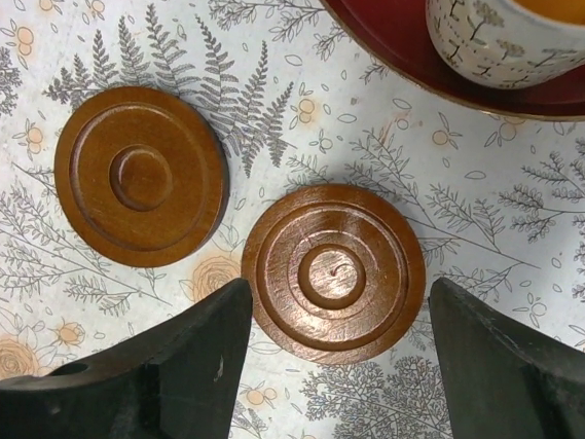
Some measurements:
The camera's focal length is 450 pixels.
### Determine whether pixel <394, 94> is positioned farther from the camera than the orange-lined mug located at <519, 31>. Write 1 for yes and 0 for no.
1

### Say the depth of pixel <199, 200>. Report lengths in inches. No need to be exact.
It's roughly 11 in from the lens.

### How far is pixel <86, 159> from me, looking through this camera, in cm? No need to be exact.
Approximately 29 cm.

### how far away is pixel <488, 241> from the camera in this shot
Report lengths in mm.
Maybe 246 mm.

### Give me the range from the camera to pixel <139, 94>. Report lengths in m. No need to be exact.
Pixel <139, 94> sits about 0.27 m away.

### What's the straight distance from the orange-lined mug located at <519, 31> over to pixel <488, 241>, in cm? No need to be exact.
They're about 14 cm apart.

